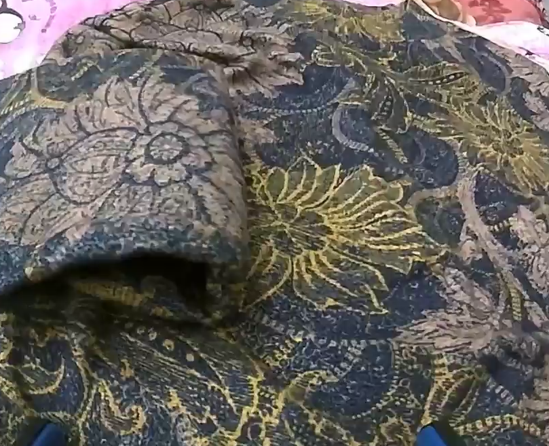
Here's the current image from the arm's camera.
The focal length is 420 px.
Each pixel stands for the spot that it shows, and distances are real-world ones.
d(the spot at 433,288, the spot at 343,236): 3.8 cm
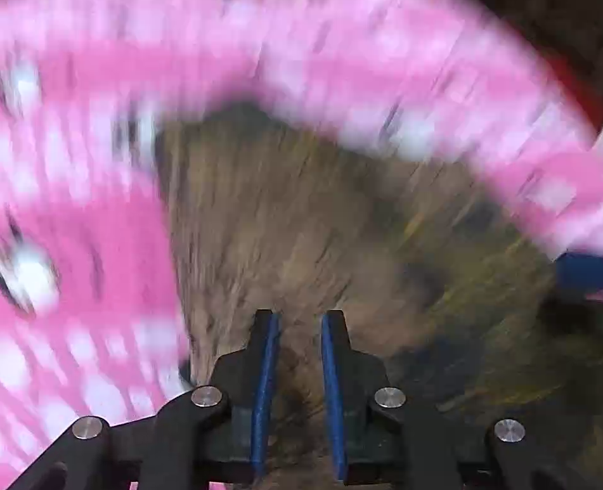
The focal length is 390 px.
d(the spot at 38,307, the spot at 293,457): 13.6 cm
